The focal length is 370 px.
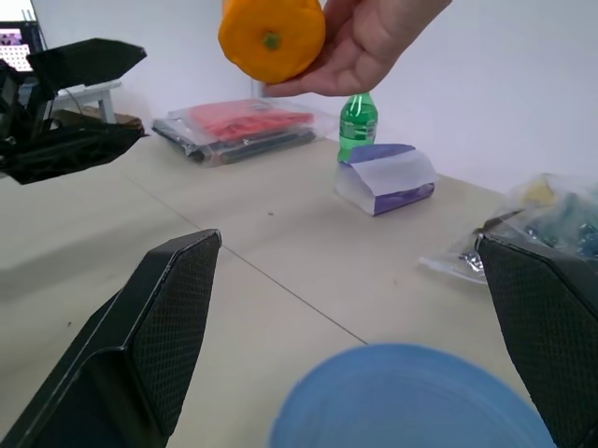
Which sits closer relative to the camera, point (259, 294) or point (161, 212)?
point (259, 294)

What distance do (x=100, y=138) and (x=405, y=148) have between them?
463mm

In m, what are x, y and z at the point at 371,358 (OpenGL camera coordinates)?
(0.065, -0.114, -0.311)

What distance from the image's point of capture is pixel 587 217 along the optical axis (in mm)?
411

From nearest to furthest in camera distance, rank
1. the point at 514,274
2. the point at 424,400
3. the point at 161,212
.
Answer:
the point at 514,274 < the point at 424,400 < the point at 161,212

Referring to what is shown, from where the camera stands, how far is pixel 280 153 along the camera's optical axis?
2.585ft

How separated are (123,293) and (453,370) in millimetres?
303

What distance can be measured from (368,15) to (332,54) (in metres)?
0.042

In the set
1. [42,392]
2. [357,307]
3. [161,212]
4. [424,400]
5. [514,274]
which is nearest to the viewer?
[42,392]

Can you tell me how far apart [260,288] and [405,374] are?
17.8 centimetres

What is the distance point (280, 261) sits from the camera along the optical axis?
1.499 feet

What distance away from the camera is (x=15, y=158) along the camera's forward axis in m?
0.241

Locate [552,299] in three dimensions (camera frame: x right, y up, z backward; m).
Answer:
(0.049, -0.014, -0.069)

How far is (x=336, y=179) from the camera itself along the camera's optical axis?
23.82 inches

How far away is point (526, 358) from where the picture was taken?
0.258ft

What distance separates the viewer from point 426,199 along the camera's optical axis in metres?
0.602

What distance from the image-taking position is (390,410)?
283mm

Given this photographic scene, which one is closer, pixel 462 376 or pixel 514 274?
pixel 514 274

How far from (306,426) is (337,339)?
0.099 metres

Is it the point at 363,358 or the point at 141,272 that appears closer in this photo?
the point at 141,272

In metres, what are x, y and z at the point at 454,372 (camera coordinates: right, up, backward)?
(0.131, -0.122, -0.299)

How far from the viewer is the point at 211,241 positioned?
3.74 inches

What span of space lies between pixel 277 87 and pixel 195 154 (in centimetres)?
46.1
